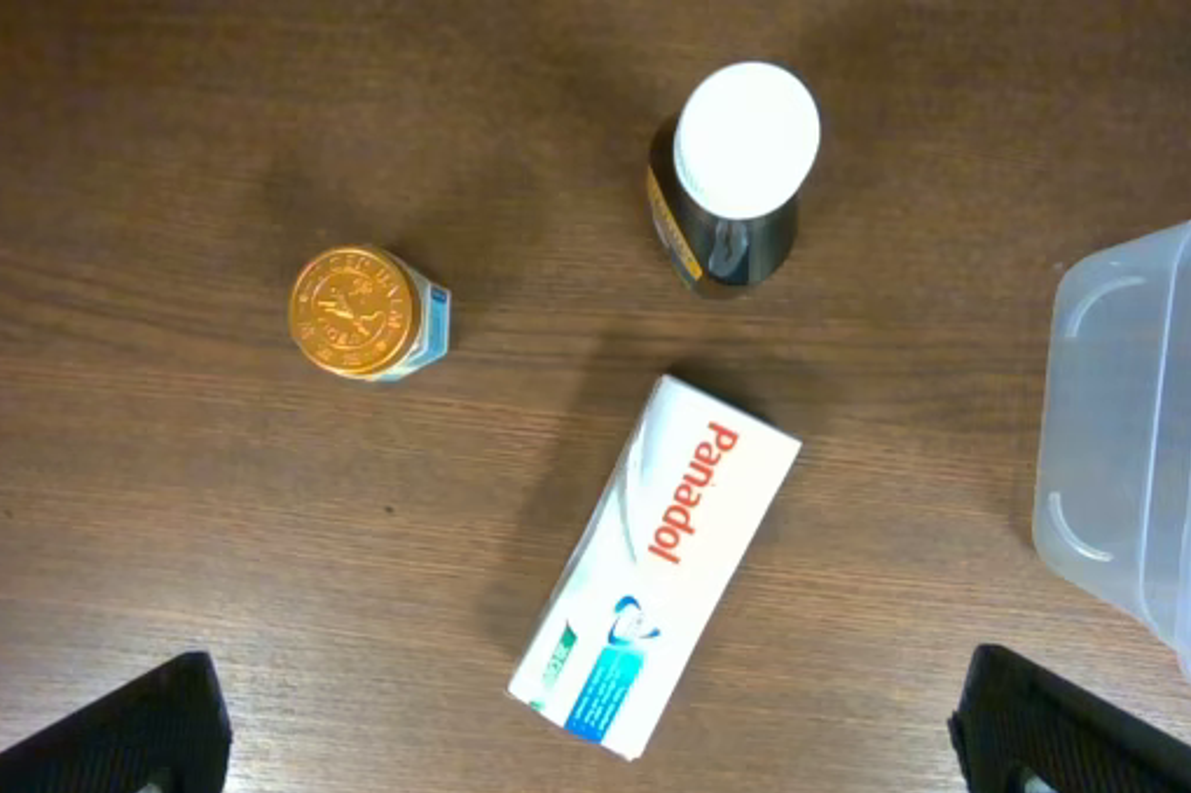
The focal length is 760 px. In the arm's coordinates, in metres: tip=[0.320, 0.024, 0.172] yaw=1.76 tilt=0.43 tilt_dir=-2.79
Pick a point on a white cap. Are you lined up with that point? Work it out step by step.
White cap: at (749, 118)
Going straight down, the gripper lands at: (631, 510)
Offset right in the picture: about 0.027 m
Offset up in the picture: about 0.097 m
Picture right, in the arm's axes = (cos(yaw), sin(yaw)) = (cos(1.76), sin(1.76)) = (-0.188, 0.982)
Picture up, in the arm's axes = (-sin(yaw), cos(yaw)) = (-0.982, -0.188)
Move = offset right * picture right + offset up * picture up = 0.027 * (-0.188, 0.982) + 0.097 * (-0.982, -0.188) = (-0.100, 0.008) m
Goal = tip + move = (0.320, 0.024) + (-0.100, 0.008) = (0.220, 0.032) m
Length of the move = sqrt((-0.100)^2 + 0.008^2) = 0.100 m
Lined up (within 0.02 m)? 0.100 >= 0.02, so no
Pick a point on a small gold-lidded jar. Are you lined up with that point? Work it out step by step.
Small gold-lidded jar: at (370, 314)
Going straight down, the gripper lands at: (631, 510)
Offset right in the picture: about -0.078 m
Offset up in the picture: about 0.061 m
Picture right, in the arm's axes = (cos(yaw), sin(yaw)) = (cos(1.76), sin(1.76)) = (-0.188, 0.982)
Picture up, in the arm's axes = (-sin(yaw), cos(yaw)) = (-0.982, -0.188)
Move = offset right * picture right + offset up * picture up = -0.078 * (-0.188, 0.982) + 0.061 * (-0.982, -0.188) = (-0.045, -0.088) m
Goal = tip + move = (0.320, 0.024) + (-0.045, -0.088) = (0.275, -0.064) m
Length of the move = sqrt((-0.045)^2 + (-0.088)^2) = 0.099 m
Lined up (within 0.02 m)? 0.099 >= 0.02, so no
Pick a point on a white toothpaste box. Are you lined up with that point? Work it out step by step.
White toothpaste box: at (703, 464)
Going straight down, the gripper lands at: (631, 510)
Offset right in the picture: about 0.022 m
Offset up in the picture: about 0.015 m
Picture right, in the arm's axes = (cos(yaw), sin(yaw)) = (cos(1.76), sin(1.76)) = (-0.188, 0.982)
Picture up, in the arm's axes = (-sin(yaw), cos(yaw)) = (-0.982, -0.188)
Move = offset right * picture right + offset up * picture up = 0.022 * (-0.188, 0.982) + 0.015 * (-0.982, -0.188) = (-0.019, 0.019) m
Goal = tip + move = (0.320, 0.024) + (-0.019, 0.019) = (0.301, 0.043) m
Length of the move = sqrt((-0.019)^2 + 0.019^2) = 0.027 m
Lined up (within 0.02 m)? 0.027 >= 0.02, so no
